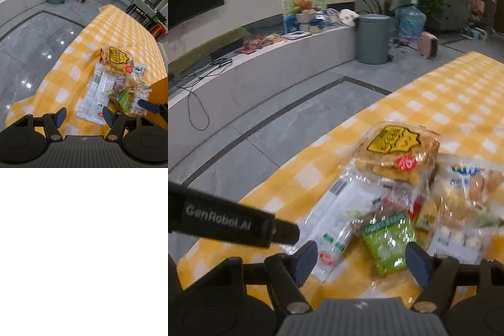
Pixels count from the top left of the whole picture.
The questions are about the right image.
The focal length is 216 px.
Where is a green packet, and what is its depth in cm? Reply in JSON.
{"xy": [388, 242], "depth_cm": 19.7}
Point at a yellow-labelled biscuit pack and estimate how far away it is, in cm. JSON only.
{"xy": [394, 149], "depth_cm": 22.1}
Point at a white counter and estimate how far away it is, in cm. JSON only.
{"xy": [236, 77], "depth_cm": 90.0}
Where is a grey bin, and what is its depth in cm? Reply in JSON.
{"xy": [373, 38], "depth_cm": 125.3}
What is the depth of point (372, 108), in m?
0.367
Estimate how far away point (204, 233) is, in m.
0.072
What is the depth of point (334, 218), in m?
0.222
